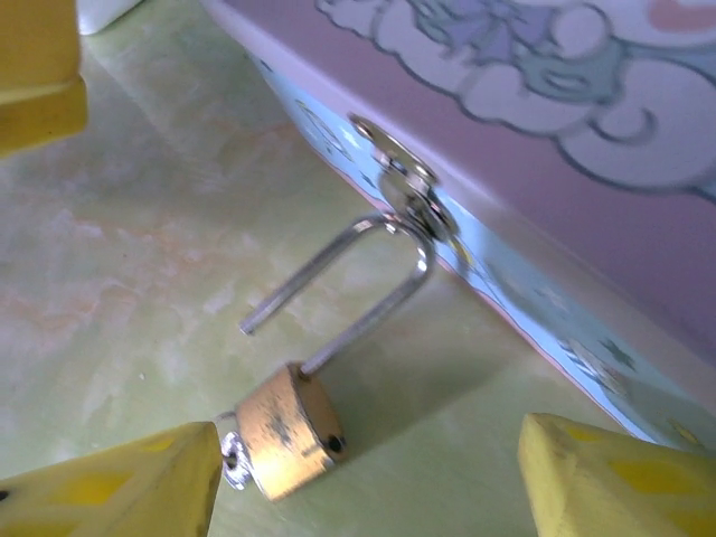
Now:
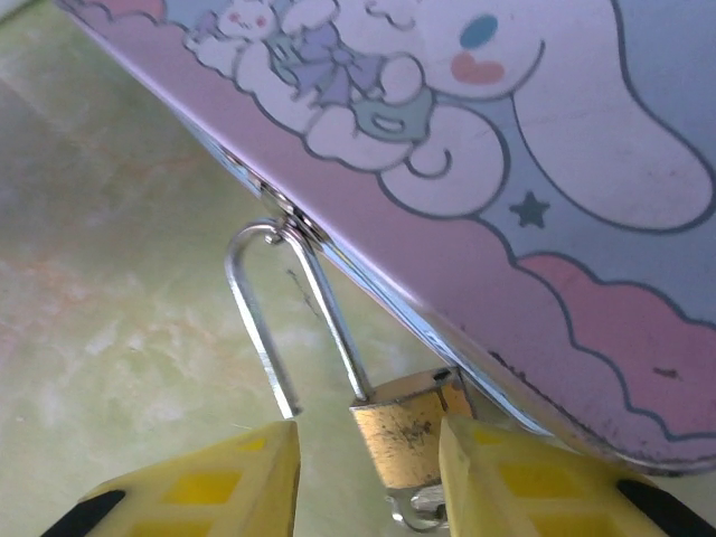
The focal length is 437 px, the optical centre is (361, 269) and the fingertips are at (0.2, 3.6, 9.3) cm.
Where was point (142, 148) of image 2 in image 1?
[253, 117]
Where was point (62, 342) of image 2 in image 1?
[180, 303]
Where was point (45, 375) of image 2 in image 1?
[164, 334]
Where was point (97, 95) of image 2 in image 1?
[208, 74]
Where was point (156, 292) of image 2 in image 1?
[272, 251]
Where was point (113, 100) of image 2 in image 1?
[223, 77]
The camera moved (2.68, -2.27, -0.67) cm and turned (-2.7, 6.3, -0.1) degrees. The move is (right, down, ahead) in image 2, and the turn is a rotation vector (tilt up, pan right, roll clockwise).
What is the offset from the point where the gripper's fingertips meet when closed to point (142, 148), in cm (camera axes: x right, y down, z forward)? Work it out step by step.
In image 1: (253, 117)
Lens distortion: small
Corrected for the turn = (253, 117) rotated by (2.7, -6.3, 0.1) degrees = (198, 87)
Parallax in y = 87 - 148 = -61 px
Pixels from centre = 87 - 269 = -182 px
Depth = (focal length · move down - pixels from centre · move ahead) / parallax = (437 · (-2.27) - (-182) · (-0.67)) / (-61) = (-991.99 - 121.94) / (-61) = -1113.93 / (-61) = 18.3 cm
Right of the camera = (x - centre x) · depth / focal length = (142 - 361) · 18.3 / 437 = -9.2 cm
Down from the camera = (y - centre y) · depth / focal length = (148 - 269) · 18.3 / 437 = -5.1 cm
Offset = (right, down, depth) - fingertips = (-9.2, -5.1, 18.3) - (0.2, 3.6, 9.3) = (-9.4, -8.7, 9.0) cm
Would the fingertips close on that exact spot? no
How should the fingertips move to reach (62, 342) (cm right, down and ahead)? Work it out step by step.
In image 1: (180, 303)
Lens distortion: small
Corrected for the turn = (180, 303) rotated by (2.7, -6.3, 0.1) degrees = (121, 283)
Parallax in x = 121 - 62 = 59 px
Pixels from centre = 121 - 361 = -240 px
Depth = (focal length · move right - pixels from centre · move ahead) / parallax = (437 · 2.68 - (-240) · (-0.67)) / 59 = (1171.16 - 160.8) / 59 = 1010.36 / 59 = 17.1 cm
Right of the camera ≈ -11.9 cm
Down from the camera ≈ 2.9 cm
Offset = (right, down, depth) - fingertips = (-11.9, 2.9, 17.1) - (0.2, 3.6, 9.3) = (-12.1, -0.7, 7.8) cm
Would the fingertips close on that exact spot? no
